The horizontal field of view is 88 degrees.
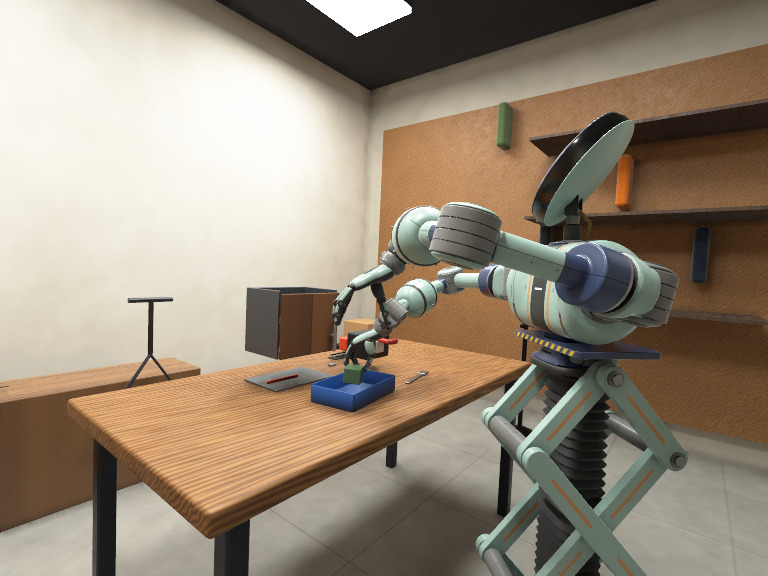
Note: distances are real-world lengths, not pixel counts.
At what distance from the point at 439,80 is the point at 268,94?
5.382 feet

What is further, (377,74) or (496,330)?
(377,74)

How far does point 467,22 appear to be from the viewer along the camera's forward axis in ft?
10.34

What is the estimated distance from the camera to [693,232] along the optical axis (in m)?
2.62

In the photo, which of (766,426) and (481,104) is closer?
(766,426)

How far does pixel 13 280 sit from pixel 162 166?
3.667ft

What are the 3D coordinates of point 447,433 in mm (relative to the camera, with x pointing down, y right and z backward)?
(1039, 453, -2855)

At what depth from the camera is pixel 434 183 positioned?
382.5cm

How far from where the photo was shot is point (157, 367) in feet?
7.29

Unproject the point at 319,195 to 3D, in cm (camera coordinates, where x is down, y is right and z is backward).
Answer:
(-91.6, -63.9, -396.0)

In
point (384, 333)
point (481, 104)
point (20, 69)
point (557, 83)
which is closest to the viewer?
point (384, 333)

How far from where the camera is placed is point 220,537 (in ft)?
2.42

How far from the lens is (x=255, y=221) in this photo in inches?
134.41

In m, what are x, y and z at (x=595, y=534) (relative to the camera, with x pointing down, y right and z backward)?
(0.513, 0.440, -0.832)

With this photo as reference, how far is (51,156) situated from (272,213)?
1545 mm

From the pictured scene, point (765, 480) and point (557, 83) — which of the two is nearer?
point (765, 480)

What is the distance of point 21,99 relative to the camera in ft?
7.25

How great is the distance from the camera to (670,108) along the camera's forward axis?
268.6 centimetres

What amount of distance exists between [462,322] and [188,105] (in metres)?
2.80

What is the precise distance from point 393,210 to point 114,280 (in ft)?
8.25

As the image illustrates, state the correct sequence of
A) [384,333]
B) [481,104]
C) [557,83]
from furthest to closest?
[481,104], [557,83], [384,333]

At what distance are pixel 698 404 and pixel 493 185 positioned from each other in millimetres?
2159

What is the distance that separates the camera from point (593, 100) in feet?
9.75
